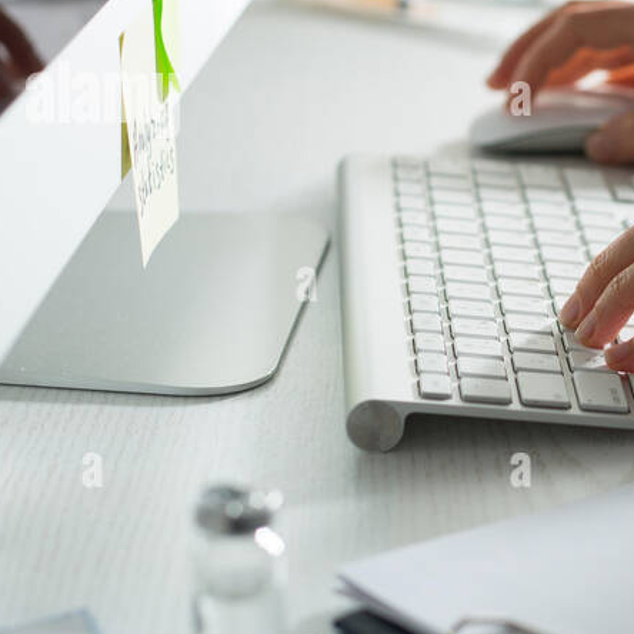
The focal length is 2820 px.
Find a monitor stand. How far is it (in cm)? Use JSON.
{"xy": [173, 307], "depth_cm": 93.7}
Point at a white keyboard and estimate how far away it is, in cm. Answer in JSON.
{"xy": [501, 304], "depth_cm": 92.8}
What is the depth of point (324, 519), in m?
0.80
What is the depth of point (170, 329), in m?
0.92
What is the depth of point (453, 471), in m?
0.83
